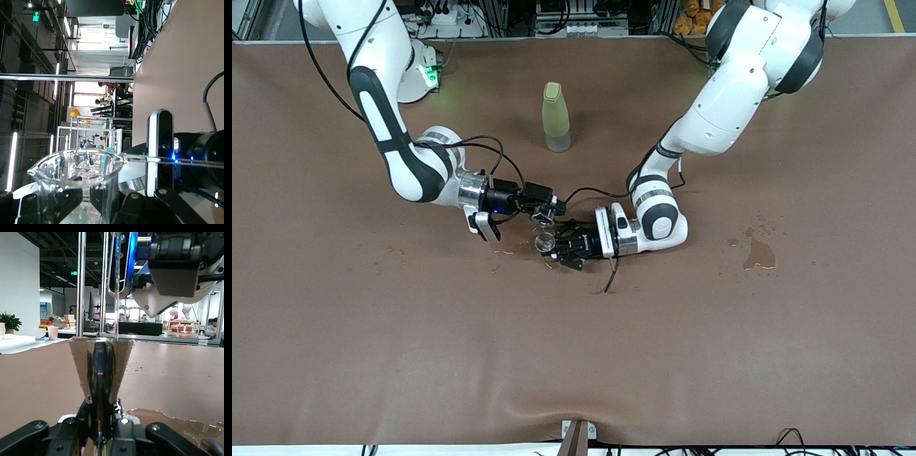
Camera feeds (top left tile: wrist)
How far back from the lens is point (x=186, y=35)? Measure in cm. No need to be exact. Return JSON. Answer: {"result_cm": 52}
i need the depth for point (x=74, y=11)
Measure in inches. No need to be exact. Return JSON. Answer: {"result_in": 39}
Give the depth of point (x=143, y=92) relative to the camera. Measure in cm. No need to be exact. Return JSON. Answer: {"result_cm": 103}
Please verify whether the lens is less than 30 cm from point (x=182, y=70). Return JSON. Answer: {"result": false}
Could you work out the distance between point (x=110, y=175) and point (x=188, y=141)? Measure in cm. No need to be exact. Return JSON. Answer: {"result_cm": 14}
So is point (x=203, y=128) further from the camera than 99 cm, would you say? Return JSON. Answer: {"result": false}
